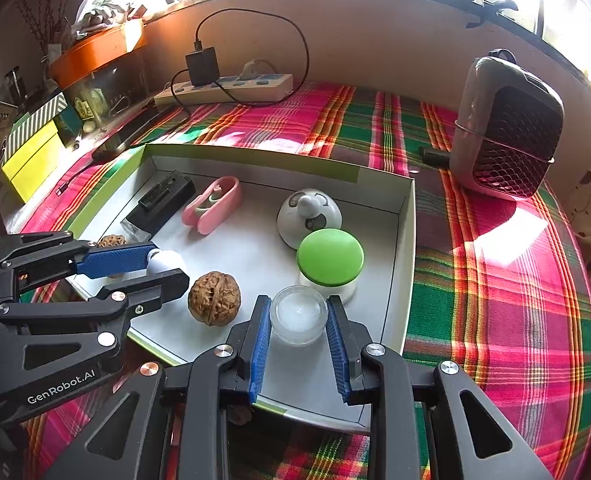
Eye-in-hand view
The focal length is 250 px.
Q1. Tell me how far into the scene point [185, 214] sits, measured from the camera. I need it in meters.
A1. About 0.165 m.

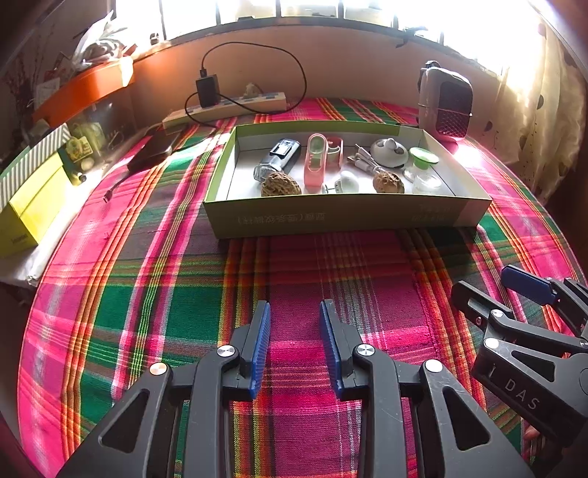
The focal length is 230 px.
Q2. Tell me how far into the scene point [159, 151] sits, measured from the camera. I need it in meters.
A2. About 0.262 m.

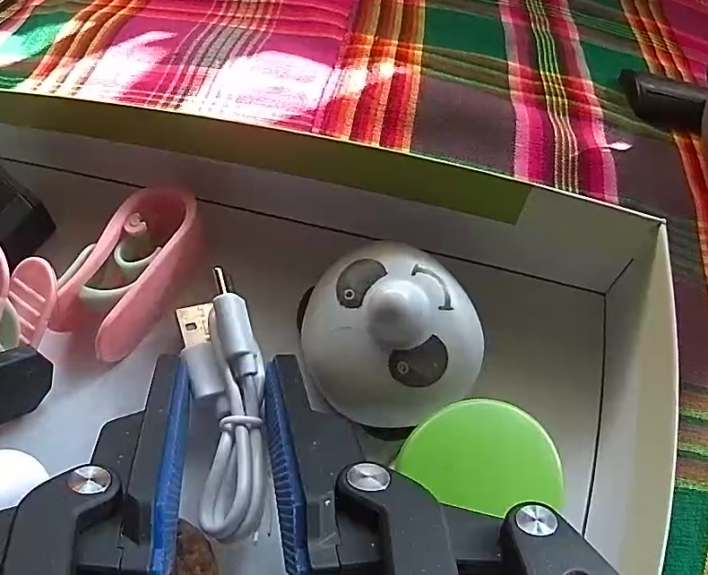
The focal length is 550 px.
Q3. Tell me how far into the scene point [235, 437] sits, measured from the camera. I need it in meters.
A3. About 0.114 m.

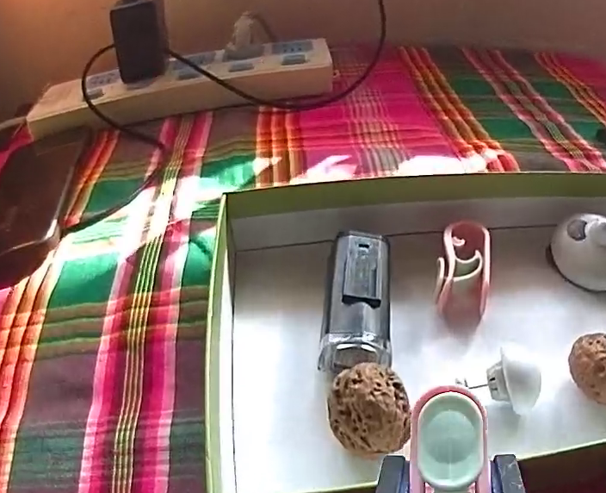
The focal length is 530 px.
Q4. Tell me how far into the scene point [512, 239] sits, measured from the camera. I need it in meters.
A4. About 0.255 m.

